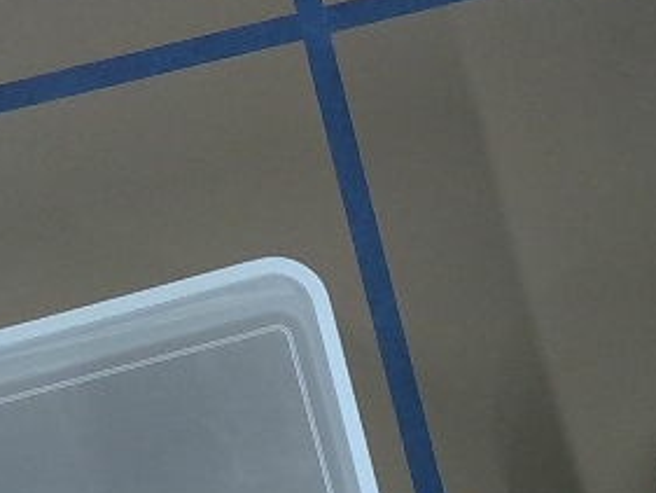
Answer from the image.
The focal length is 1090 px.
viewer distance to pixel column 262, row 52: 38.5 cm
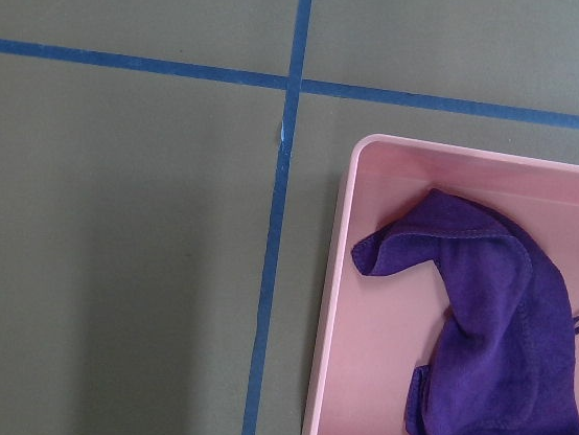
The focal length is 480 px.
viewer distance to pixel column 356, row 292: 36.4 cm
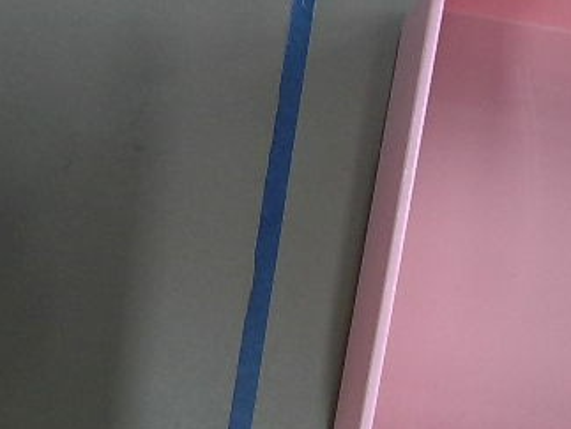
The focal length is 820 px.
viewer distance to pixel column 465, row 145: 35.8 cm
